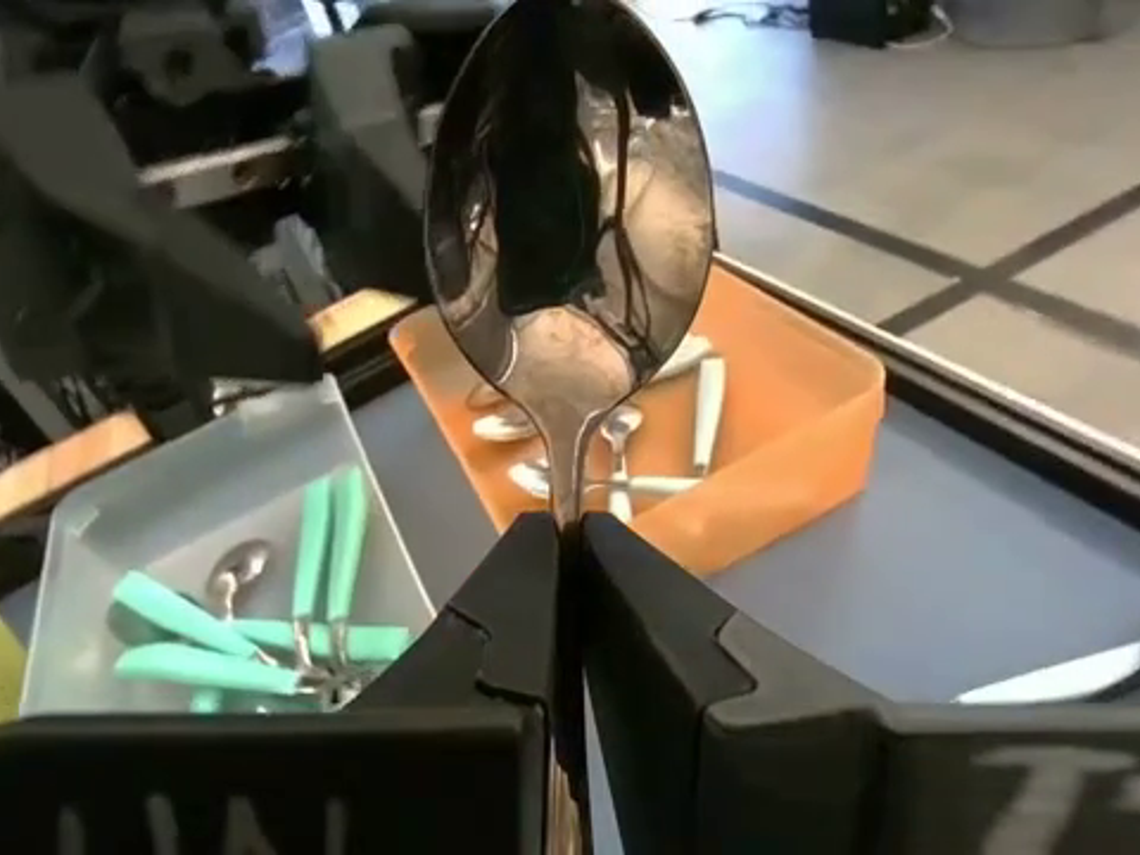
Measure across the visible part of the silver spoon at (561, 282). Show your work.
Physical size ≈ 3.7 cm
Opposite edges: (431, 282), (706, 282)
Size in pixels = 706 − 431 = 275 px
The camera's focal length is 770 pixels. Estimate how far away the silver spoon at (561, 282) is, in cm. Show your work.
Depth = focal length × physical size ÷ size in pixels = 770 × 3.7 ÷ 275 = 10.4 cm
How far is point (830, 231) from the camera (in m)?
2.23
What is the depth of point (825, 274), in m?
2.06
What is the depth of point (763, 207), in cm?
245.7
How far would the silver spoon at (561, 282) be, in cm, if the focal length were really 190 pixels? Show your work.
Depth = focal length × physical size ÷ size in pixels = 190 × 3.7 ÷ 275 = 2.6 cm
